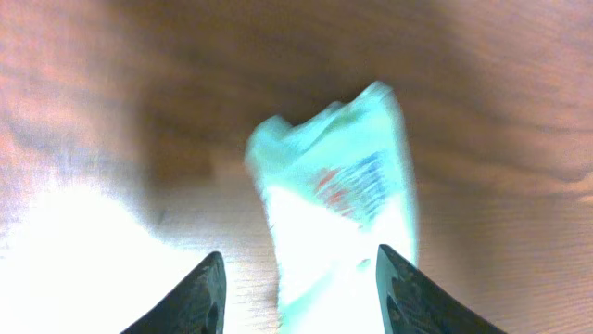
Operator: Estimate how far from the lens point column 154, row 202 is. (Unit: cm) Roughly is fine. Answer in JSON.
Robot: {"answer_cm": 12}
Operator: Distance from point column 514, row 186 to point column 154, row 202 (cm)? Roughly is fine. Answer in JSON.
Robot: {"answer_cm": 22}
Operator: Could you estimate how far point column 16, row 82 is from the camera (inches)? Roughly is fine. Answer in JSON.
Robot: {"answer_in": 4}
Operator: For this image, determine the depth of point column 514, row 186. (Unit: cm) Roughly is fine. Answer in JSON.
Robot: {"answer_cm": 20}
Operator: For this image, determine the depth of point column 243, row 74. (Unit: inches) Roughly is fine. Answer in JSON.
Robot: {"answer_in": 5}
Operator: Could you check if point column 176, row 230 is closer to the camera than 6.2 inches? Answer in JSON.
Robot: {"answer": true}
